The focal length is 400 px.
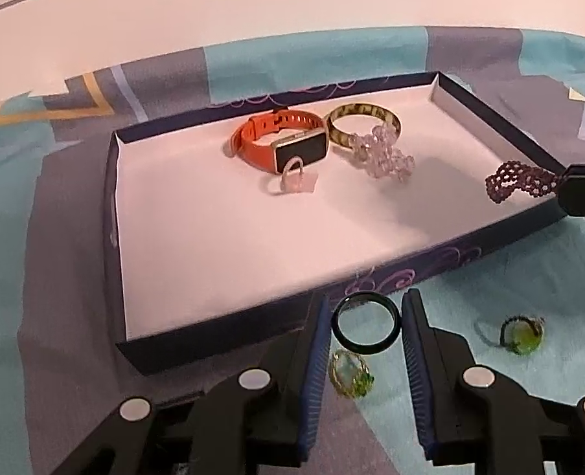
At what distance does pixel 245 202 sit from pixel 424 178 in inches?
5.05

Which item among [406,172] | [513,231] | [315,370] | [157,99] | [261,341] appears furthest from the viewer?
[157,99]

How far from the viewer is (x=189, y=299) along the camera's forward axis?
0.691ft

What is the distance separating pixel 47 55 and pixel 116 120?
10.2 centimetres

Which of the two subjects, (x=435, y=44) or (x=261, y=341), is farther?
(x=435, y=44)

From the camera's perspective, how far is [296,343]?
0.099 m

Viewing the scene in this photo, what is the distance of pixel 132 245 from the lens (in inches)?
9.36

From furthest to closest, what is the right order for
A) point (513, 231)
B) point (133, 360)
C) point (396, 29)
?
point (396, 29) > point (513, 231) > point (133, 360)

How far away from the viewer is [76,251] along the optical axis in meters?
0.233

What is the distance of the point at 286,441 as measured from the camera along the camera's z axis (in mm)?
71

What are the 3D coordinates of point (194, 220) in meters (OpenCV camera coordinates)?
(-0.063, -0.010, 0.250)

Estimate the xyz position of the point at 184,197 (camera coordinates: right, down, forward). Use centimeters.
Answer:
(-7.5, -2.6, 26.6)

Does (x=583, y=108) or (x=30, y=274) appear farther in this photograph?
(x=583, y=108)

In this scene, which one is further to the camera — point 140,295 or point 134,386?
point 140,295

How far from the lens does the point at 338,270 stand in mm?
222

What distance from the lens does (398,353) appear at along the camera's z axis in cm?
18.6

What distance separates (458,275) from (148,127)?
24.4cm

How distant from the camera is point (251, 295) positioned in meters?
0.212

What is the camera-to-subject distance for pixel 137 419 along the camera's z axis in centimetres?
7.2

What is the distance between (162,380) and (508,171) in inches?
7.74

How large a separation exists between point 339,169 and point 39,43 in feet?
1.025

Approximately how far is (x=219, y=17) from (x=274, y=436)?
373mm

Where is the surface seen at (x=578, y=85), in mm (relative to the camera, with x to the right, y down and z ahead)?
(375, -200, 402)
